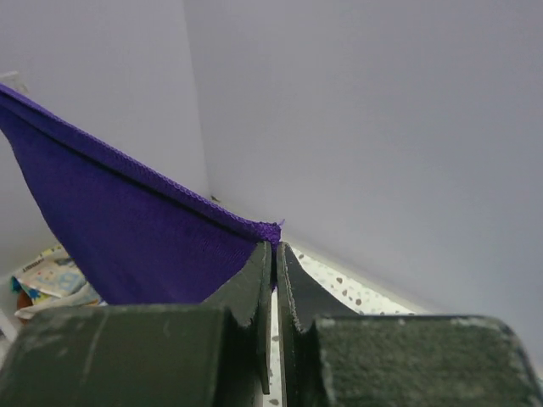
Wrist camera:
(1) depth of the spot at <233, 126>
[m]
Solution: Roughly 0.940 metres.
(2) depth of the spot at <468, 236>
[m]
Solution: Roughly 0.654 metres.
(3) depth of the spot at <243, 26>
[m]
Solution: Roughly 0.760 metres.
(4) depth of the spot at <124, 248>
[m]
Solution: Roughly 0.227 metres.
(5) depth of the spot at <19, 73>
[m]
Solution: Roughly 0.642 metres.
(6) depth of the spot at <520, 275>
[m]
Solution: Roughly 0.627 metres.
